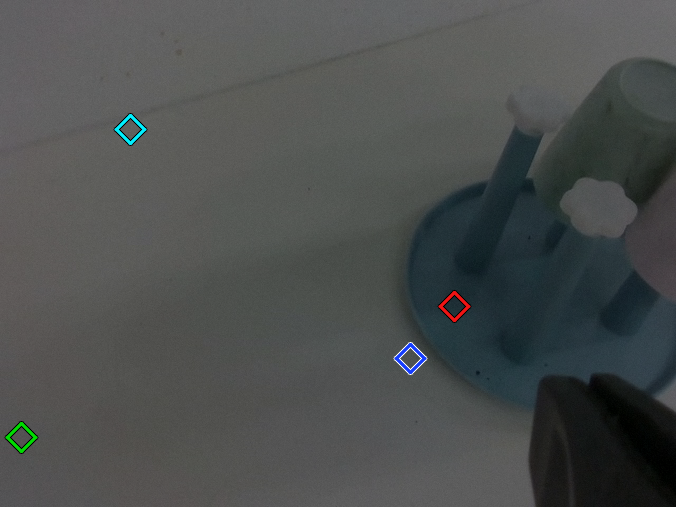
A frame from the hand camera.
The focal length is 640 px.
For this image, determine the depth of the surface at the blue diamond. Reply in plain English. The distance from the camera to the surface at the blue diamond is 42.1 cm.
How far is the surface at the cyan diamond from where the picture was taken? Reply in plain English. In this image, the depth of the surface at the cyan diamond is roughly 55.4 cm.
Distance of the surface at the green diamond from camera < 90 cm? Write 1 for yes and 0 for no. 1
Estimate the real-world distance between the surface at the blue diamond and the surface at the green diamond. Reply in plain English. A straight line from the surface at the blue diamond to the surface at the green diamond would be 24.3 cm long.
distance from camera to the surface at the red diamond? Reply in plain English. The camera is separated from the surface at the red diamond by 43.3 cm.
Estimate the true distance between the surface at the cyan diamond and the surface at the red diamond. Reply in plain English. Going straight from the surface at the cyan diamond to the surface at the red diamond covers 32.0 cm.
